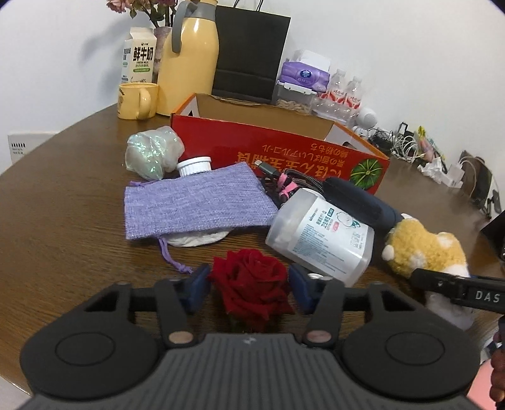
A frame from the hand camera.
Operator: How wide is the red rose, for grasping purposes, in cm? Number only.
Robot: 4.1
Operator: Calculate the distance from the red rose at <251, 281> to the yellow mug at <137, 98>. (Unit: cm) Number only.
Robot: 46.8
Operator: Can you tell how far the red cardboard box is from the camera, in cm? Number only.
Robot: 27.3
